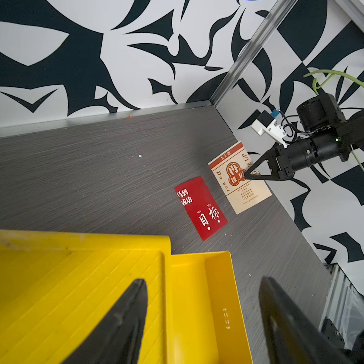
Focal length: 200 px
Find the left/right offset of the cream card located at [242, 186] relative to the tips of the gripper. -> 3.9 inches right
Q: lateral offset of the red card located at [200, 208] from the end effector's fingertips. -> 0.1 inches right
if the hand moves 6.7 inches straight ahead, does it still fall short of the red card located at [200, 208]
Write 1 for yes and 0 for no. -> 1
